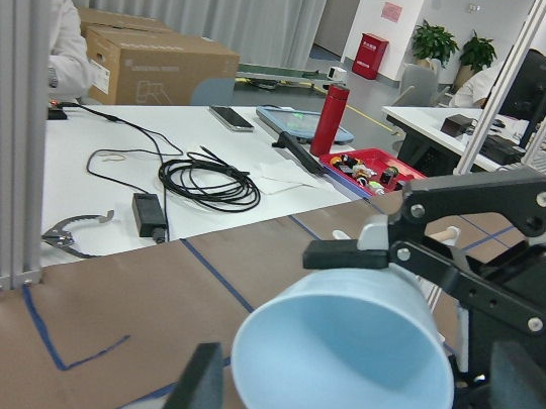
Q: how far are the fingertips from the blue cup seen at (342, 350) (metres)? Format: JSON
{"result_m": 0.064}
